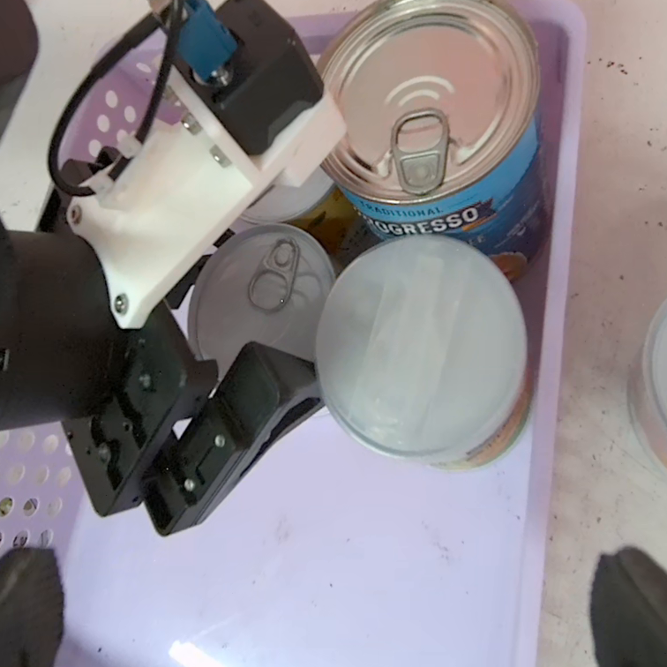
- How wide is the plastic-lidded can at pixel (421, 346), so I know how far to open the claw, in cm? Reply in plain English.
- To fit around the plastic-lidded can at pixel (421, 346), the fingers should spread 7.7 cm.
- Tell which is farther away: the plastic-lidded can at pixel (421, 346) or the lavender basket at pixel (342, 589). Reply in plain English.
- Given the plastic-lidded can at pixel (421, 346) and the lavender basket at pixel (342, 589), the farther one from the lens is the lavender basket.
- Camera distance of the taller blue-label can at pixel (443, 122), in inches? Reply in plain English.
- In this image, the depth of the taller blue-label can at pixel (443, 122) is roughly 8.4 in.
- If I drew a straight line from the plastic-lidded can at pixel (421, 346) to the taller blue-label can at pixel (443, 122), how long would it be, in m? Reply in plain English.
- The direct distance between the plastic-lidded can at pixel (421, 346) and the taller blue-label can at pixel (443, 122) works out to 0.075 m.
